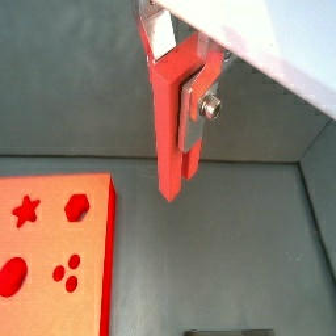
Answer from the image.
Query: How far off is the peg located at (171, 131) from whoever took this picture?
1) 13.8 cm 2) 6.4 cm
Result: 1
Query: distance from camera to pixel (91, 296)?
1) 127.4 cm 2) 42.4 cm 3) 24.5 cm 4) 73.5 cm
Result: 3
Query: For pixel (37, 235) and pixel (29, 59), whose distance to the camera is larger?
1) pixel (29, 59) 2) pixel (37, 235)
Result: 1
Query: Now find how far the peg located at (171, 131) is from pixel (129, 31).
1) 49.7 cm 2) 25.3 cm 3) 97.7 cm 4) 12.9 cm
Result: 2
Query: Between pixel (29, 59) and pixel (37, 235), how far is it?
1) 22.3 cm 2) 61.7 cm 3) 37.1 cm
Result: 1
Query: Could you tell me how far apart pixel (268, 205) and pixel (112, 66) really are?
1) 20.0 cm 2) 32.0 cm 3) 51.3 cm
Result: 2
Query: What's the z-distance of pixel (129, 31) from the camera?
1) 33.2 cm 2) 84.3 cm 3) 20.9 cm 4) 52.9 cm
Result: 1
Query: Compare pixel (112, 66) with pixel (255, 26): which one is closer to the camera?
1) pixel (255, 26) 2) pixel (112, 66)
Result: 1
